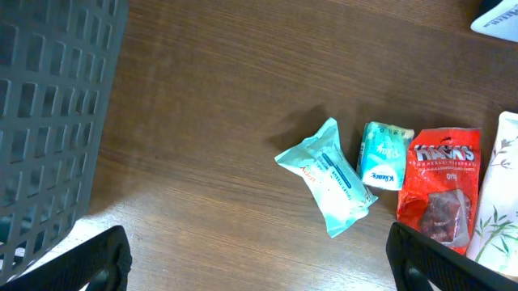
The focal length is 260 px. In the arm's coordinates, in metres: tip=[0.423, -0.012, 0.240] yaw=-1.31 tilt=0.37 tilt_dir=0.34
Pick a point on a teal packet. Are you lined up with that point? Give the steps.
Teal packet: at (313, 160)
Going straight down, the gripper lands at: (265, 155)
Gap right in the image ≈ 0.056 m
Gap up in the image ≈ 0.001 m
Image right, in the arm's axes = (cos(yaw), sin(yaw)) = (cos(-1.31), sin(-1.31)) = (0.258, -0.966)
Image up, in the arm's axes = (-sin(yaw), cos(yaw)) = (0.966, 0.258)
Move = gap right * image right + gap up * image up = 0.056 * (0.258, -0.966) + 0.001 * (0.966, 0.258) = (0.015, -0.054) m
Goal = tip + move = (0.423, -0.012) + (0.015, -0.054) = (0.438, -0.066) m
Distance to move = sqrt(0.015^2 + (-0.054)^2) = 0.056 m
Lined up (within 0.02 m)? 0.056 >= 0.02, so no
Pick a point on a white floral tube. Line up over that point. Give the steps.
White floral tube: at (494, 246)
Going straight down, the gripper lands at: (265, 155)
Gap right in the image ≈ 0.270 m
Gap up in the image ≈ -0.099 m
Image right, in the arm's axes = (cos(yaw), sin(yaw)) = (cos(-1.31), sin(-1.31)) = (0.258, -0.966)
Image up, in the arm's axes = (-sin(yaw), cos(yaw)) = (0.966, 0.258)
Move = gap right * image right + gap up * image up = 0.270 * (0.258, -0.966) + (-0.099) * (0.966, 0.258) = (-0.026, -0.286) m
Goal = tip + move = (0.423, -0.012) + (-0.026, -0.286) = (0.397, -0.298) m
Distance to move = sqrt((-0.026)^2 + (-0.286)^2) = 0.287 m
Lined up to begin with (within 0.02 m)? 0.287 >= 0.02, so no
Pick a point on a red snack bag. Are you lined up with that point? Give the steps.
Red snack bag: at (438, 201)
Going straight down, the gripper lands at: (265, 155)
Gap right in the image ≈ 0.205 m
Gap up in the image ≈ -0.047 m
Image right, in the arm's axes = (cos(yaw), sin(yaw)) = (cos(-1.31), sin(-1.31)) = (0.258, -0.966)
Image up, in the arm's axes = (-sin(yaw), cos(yaw)) = (0.966, 0.258)
Move = gap right * image right + gap up * image up = 0.205 * (0.258, -0.966) + (-0.047) * (0.966, 0.258) = (0.007, -0.210) m
Goal = tip + move = (0.423, -0.012) + (0.007, -0.210) = (0.430, -0.222) m
Distance to move = sqrt(0.007^2 + (-0.210)^2) = 0.210 m
Lined up (within 0.02 m)? 0.210 >= 0.02, so no
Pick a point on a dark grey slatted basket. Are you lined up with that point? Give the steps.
Dark grey slatted basket: at (60, 33)
Going straight down, the gripper lands at: (265, 155)
Gap right in the image ≈ -0.169 m
Gap up in the image ≈ 0.114 m
Image right, in the arm's axes = (cos(yaw), sin(yaw)) = (cos(-1.31), sin(-1.31)) = (0.258, -0.966)
Image up, in the arm's axes = (-sin(yaw), cos(yaw)) = (0.966, 0.258)
Move = gap right * image right + gap up * image up = -0.169 * (0.258, -0.966) + 0.114 * (0.966, 0.258) = (0.067, 0.193) m
Goal = tip + move = (0.423, -0.012) + (0.067, 0.193) = (0.490, 0.181) m
Distance to move = sqrt(0.067^2 + 0.193^2) = 0.204 m
Lined up (within 0.02 m)? 0.204 >= 0.02, so no
